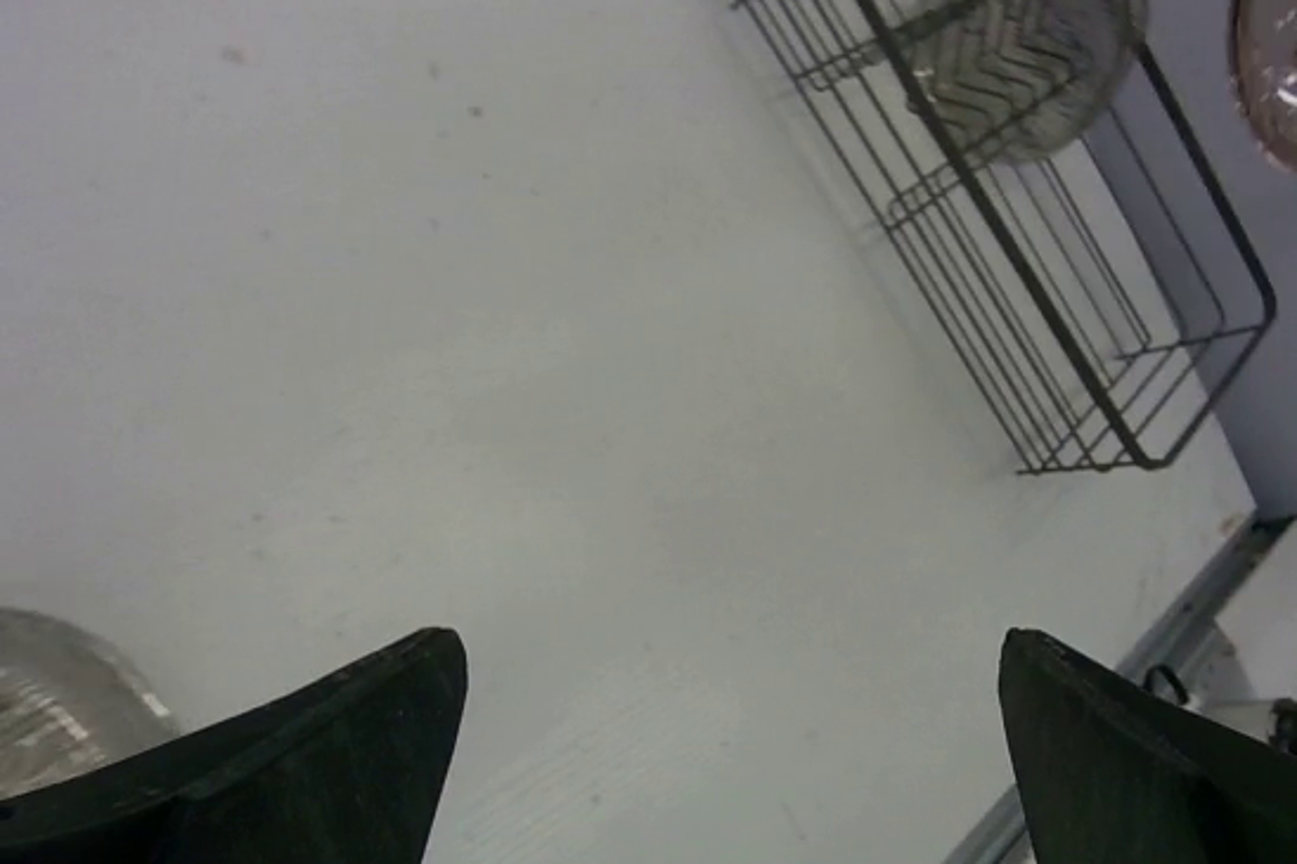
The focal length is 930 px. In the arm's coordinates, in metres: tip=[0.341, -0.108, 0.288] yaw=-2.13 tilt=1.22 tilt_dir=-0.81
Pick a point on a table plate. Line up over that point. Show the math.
Table plate: at (48, 692)
Spot straight below the gripper: (365, 741)
Error right in the image ≈ -0.108 m
Error up in the image ≈ 0.013 m
Image right, in the arm's axes = (cos(yaw), sin(yaw)) = (cos(-2.13), sin(-2.13)) = (-0.531, -0.848)
Image up, in the arm's axes = (-sin(yaw), cos(yaw)) = (0.848, -0.531)
Move = error right × image right + error up × image up = -0.108 × (-0.531, -0.848) + 0.013 × (0.848, -0.531) = (0.068, 0.085) m
New position = tip + move = (0.341, -0.108) + (0.068, 0.085) = (0.409, -0.023) m
Length of the move = √(0.068² + 0.085²) = 0.109 m
Lined up to begin with (within 0.02 m)? 0.109 ≥ 0.02, so no
